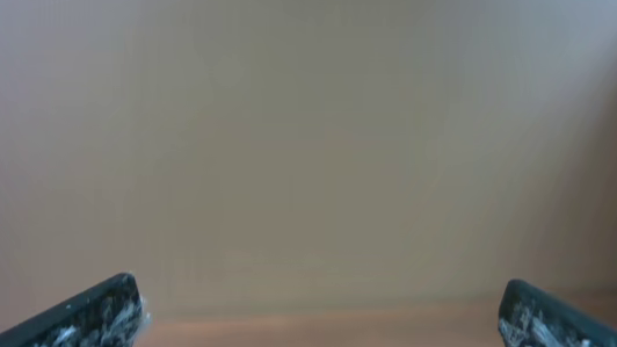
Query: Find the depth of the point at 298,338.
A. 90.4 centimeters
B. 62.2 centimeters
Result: B
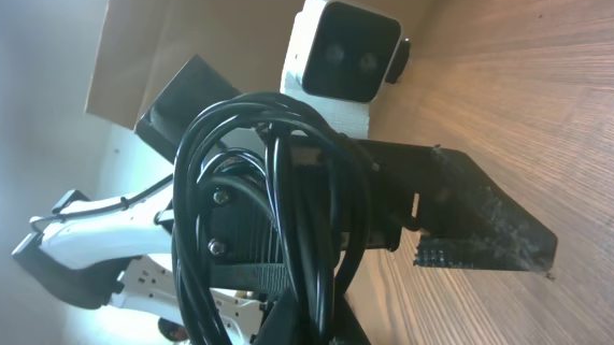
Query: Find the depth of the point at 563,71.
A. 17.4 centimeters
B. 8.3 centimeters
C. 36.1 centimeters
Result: C
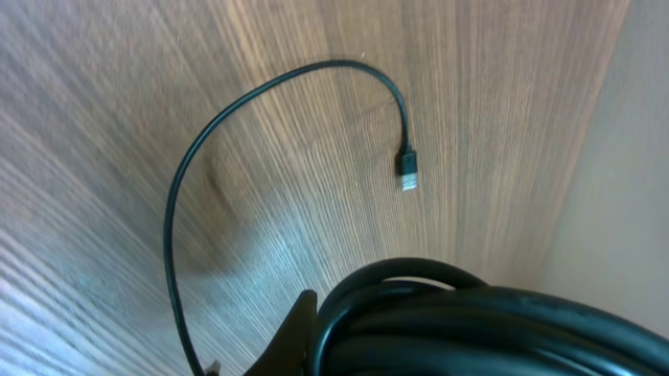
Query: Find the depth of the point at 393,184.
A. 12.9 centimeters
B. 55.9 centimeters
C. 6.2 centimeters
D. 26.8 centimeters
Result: D
